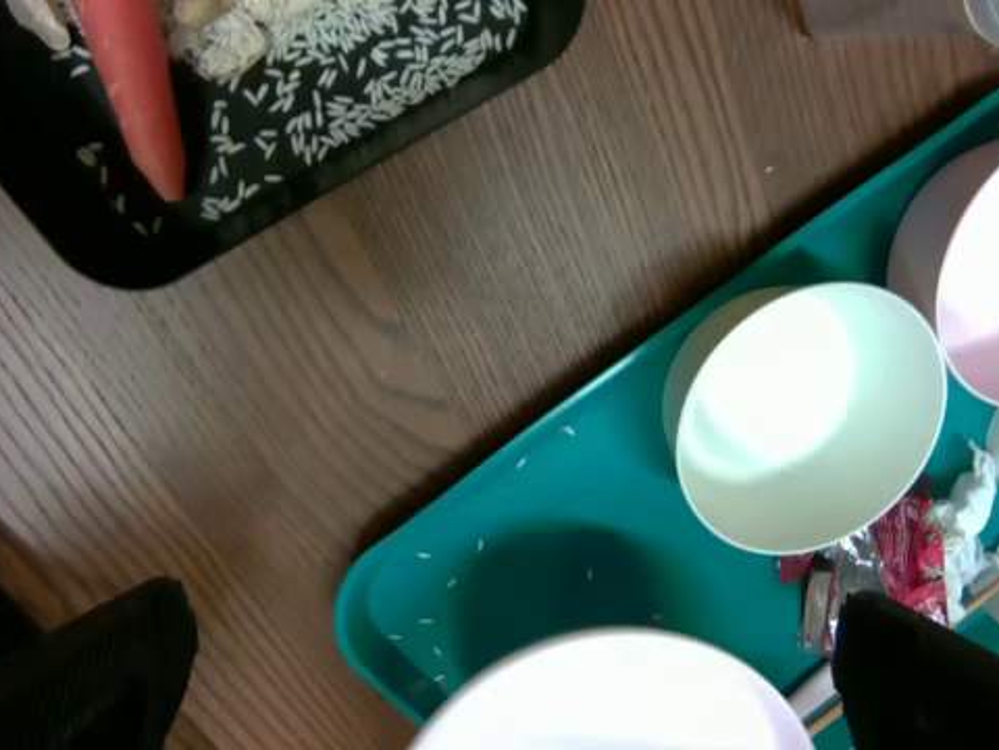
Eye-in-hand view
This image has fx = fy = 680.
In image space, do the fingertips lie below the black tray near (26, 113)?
Yes.
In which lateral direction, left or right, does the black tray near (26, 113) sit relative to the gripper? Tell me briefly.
Hmm, left.
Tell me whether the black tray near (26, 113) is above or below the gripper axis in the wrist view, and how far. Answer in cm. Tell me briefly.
A correction of 5.3 cm up.
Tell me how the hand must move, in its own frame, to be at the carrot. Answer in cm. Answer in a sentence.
Go 12.0 cm to the left, 6.8 cm up and 15.6 cm forward.
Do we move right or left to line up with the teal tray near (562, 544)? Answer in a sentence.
That's right.
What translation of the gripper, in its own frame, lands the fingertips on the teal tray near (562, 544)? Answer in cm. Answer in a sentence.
The TCP reaches the teal tray near (562, 544) after a tool-frame translation of 2.2 cm to the right, 14.2 cm down and 18.4 cm forward.
